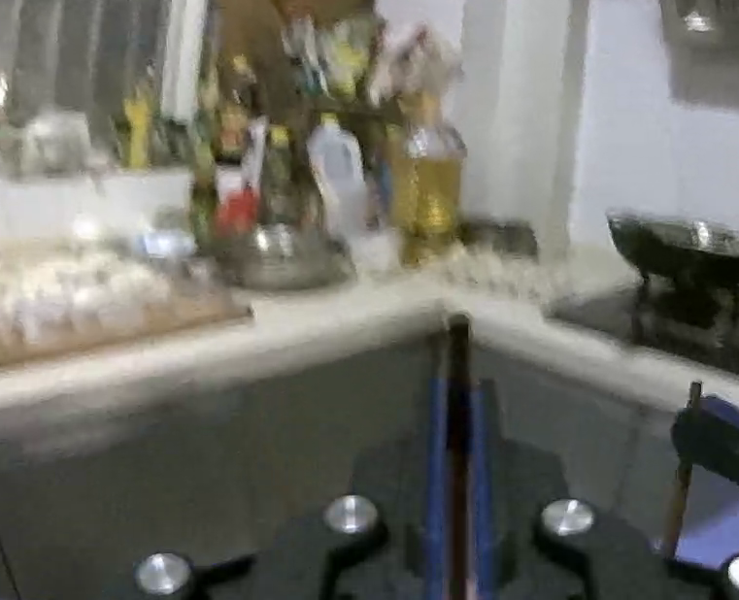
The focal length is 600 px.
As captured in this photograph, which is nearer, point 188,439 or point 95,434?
point 95,434

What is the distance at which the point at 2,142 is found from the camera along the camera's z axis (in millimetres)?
937

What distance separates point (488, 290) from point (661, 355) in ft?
1.198

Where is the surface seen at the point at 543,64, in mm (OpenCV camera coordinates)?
(400, -555, 1289)

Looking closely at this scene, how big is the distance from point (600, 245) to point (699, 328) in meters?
0.522

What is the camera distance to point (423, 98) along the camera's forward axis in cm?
121.6

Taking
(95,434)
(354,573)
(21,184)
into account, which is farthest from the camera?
(21,184)

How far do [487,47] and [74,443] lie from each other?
1.212 metres

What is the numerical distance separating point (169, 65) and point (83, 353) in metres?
0.784

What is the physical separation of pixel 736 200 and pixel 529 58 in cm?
59.1

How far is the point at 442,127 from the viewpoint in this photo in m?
1.162

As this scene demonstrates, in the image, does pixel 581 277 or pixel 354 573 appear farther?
pixel 581 277

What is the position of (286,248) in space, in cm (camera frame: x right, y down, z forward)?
(-14.4, -8.9, 103.2)

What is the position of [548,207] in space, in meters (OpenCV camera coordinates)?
(0.418, -0.218, 1.351)

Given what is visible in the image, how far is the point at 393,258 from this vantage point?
3.741ft

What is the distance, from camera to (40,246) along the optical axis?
94.4 cm

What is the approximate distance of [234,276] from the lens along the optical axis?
3.170 ft

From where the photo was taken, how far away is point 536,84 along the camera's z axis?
1311mm

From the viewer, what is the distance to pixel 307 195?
3.944 feet

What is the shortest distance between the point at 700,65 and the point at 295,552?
1.371m

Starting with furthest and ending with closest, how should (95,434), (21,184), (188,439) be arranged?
(21,184)
(188,439)
(95,434)

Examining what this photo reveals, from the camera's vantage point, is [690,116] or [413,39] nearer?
[690,116]

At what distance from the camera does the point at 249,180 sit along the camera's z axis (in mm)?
1215
